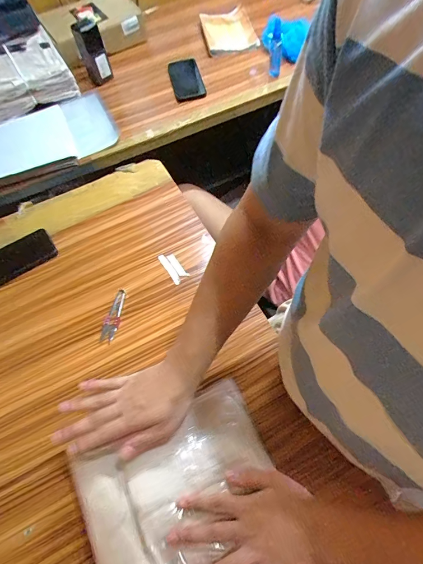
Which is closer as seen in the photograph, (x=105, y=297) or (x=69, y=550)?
(x=69, y=550)

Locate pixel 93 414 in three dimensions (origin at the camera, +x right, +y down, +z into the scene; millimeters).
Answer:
(-153, 174, 420)

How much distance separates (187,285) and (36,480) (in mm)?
377

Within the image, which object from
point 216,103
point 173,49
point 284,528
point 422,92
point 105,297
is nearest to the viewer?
point 422,92

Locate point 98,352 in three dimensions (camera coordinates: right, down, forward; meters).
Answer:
(-0.190, 0.122, 0.549)

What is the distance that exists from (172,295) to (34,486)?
355 millimetres

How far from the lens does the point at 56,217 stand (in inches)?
27.48

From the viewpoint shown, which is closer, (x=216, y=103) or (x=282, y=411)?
(x=282, y=411)

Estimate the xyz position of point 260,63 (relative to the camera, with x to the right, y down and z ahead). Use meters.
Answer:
(0.135, -0.591, 0.950)

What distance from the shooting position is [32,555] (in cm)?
40.5

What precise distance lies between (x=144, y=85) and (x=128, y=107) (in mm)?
101

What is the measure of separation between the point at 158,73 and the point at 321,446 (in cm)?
100.5

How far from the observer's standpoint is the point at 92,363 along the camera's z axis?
541 millimetres

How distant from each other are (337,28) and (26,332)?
596mm

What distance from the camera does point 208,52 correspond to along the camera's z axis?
1.007m

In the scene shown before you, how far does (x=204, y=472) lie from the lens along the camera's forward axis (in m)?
0.421

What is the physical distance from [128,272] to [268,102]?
0.638 m

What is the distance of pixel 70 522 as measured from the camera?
0.424 m

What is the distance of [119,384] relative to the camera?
0.458 m

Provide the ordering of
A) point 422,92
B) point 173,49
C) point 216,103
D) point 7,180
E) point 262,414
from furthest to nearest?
point 173,49
point 216,103
point 7,180
point 262,414
point 422,92

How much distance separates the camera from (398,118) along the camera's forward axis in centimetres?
18.5

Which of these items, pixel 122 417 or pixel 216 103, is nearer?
pixel 122 417

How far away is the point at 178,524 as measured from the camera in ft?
1.269
